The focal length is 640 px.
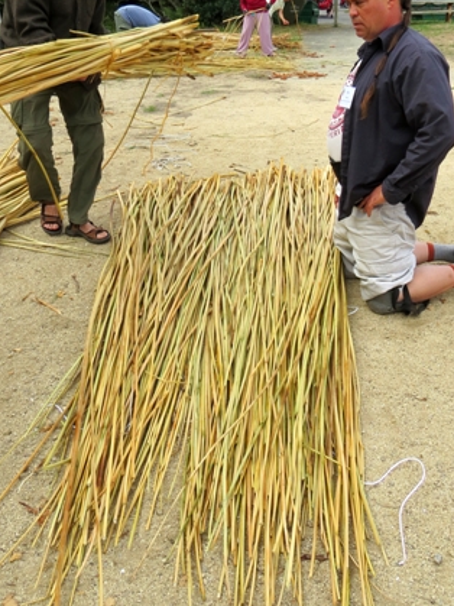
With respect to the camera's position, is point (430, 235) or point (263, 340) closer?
point (263, 340)

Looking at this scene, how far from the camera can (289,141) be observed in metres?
4.47

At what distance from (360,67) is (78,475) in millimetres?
1559

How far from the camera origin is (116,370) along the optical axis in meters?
2.02

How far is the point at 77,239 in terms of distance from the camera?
2.95 meters

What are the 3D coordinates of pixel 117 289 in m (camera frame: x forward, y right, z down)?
(2.35, -0.40, -0.05)

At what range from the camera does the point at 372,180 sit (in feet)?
7.06

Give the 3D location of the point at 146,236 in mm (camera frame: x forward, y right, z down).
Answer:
(2675, -335, -279)

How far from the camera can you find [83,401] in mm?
1936

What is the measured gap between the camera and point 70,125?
2764 millimetres

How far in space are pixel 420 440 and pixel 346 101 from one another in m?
1.13

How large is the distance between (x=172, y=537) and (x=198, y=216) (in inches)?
57.1

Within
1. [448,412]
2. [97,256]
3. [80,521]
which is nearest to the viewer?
[80,521]

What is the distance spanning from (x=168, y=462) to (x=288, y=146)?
2996 mm

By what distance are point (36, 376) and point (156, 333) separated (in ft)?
1.37

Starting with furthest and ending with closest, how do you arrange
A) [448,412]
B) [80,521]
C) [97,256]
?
1. [97,256]
2. [448,412]
3. [80,521]

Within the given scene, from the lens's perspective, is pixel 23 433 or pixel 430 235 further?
pixel 430 235

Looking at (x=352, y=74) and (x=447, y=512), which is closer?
(x=447, y=512)

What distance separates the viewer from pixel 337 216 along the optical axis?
93.8 inches

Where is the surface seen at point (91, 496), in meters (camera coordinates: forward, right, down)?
(1.67, -0.34, 0.48)

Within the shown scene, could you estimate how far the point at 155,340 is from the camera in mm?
2127

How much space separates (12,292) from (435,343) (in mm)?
1634

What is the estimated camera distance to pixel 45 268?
2744 mm
